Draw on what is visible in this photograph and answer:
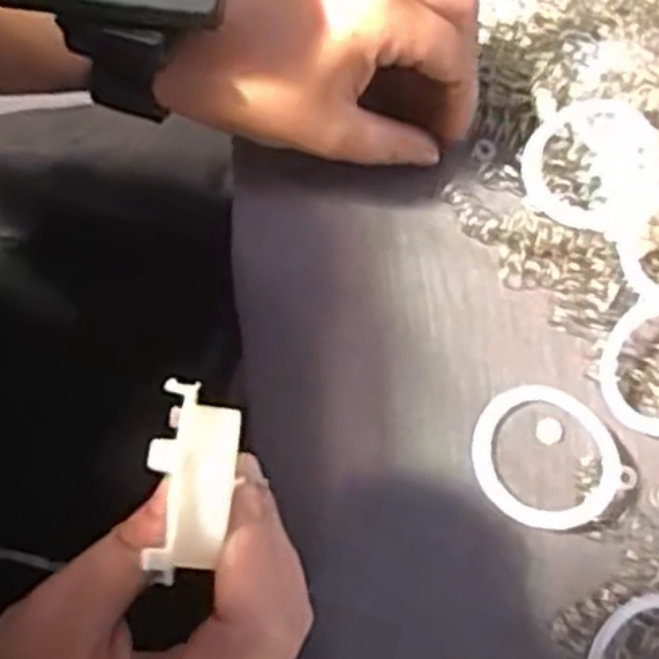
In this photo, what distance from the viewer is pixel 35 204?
494mm

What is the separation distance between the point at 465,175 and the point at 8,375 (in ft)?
0.766

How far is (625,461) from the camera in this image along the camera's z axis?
361 mm

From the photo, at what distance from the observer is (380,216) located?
0.379 meters

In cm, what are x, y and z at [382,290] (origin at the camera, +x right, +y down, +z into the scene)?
(2.0, -1.5, 36.8)

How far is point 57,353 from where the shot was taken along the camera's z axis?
469mm

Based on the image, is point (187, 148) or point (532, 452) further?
point (187, 148)

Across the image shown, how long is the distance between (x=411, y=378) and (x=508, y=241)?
0.069 meters

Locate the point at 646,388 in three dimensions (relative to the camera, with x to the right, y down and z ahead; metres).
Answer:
(0.121, 0.023, 0.362)

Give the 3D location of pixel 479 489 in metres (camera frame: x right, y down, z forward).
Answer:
(0.056, 0.060, 0.353)

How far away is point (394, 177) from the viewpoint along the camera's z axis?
382 millimetres

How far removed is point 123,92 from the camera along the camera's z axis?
34.0 centimetres

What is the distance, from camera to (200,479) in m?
0.247

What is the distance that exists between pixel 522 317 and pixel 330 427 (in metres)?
0.086

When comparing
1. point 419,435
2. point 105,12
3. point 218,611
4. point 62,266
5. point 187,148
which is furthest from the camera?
point 187,148

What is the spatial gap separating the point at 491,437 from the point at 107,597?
162 millimetres

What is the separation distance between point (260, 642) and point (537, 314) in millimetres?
184

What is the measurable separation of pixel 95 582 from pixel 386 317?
6.13 inches

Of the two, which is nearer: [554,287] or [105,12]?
[105,12]

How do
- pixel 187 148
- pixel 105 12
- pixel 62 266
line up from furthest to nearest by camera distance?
pixel 187 148, pixel 62 266, pixel 105 12

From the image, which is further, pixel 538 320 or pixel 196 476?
pixel 538 320

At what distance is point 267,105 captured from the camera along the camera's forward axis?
0.331m

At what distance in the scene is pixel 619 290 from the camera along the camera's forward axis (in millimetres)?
371
